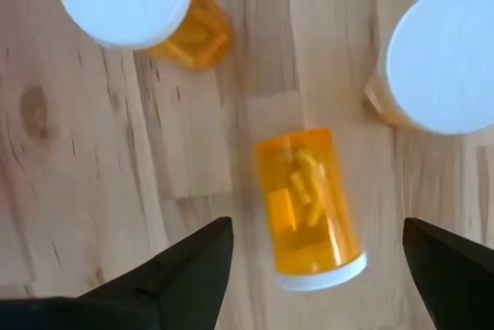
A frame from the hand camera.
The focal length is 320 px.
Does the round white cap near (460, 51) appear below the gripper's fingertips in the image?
no
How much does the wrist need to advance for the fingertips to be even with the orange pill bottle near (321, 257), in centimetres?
~1.6 centimetres
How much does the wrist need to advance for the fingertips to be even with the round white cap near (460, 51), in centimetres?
~1.0 centimetres
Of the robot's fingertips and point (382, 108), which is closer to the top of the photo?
point (382, 108)
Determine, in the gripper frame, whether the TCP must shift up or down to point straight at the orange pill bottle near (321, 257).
down
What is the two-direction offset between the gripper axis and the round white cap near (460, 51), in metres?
right: 0.043 metres, up: 0.058 metres
